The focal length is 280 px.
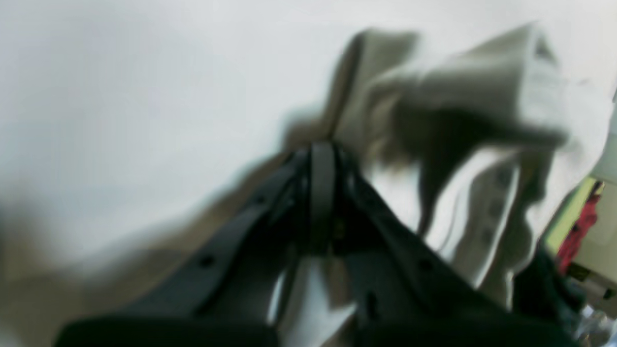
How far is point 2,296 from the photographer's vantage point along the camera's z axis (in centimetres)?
7.5

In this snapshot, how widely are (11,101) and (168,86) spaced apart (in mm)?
33

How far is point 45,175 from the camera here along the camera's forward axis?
0.07m

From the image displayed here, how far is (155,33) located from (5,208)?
2.26 inches

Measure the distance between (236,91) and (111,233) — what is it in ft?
0.19

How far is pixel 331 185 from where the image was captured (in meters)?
0.10

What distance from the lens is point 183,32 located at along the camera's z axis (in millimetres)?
77

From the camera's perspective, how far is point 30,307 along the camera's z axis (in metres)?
0.08

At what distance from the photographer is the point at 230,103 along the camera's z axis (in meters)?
0.09

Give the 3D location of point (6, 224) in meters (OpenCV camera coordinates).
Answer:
(-0.076, 0.013, 0.070)

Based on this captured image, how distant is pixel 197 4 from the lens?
0.249ft

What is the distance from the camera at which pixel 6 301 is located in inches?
2.99

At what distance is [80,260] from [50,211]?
1.8 cm

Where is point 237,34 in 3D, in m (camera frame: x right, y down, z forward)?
(-0.021, -0.042, 0.084)

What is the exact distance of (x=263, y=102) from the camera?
9.7 cm

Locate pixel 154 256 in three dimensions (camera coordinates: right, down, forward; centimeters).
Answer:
(-5.2, 2.8, 9.4)

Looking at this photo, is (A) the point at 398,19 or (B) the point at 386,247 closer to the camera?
(B) the point at 386,247

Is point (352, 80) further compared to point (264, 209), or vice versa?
point (352, 80)
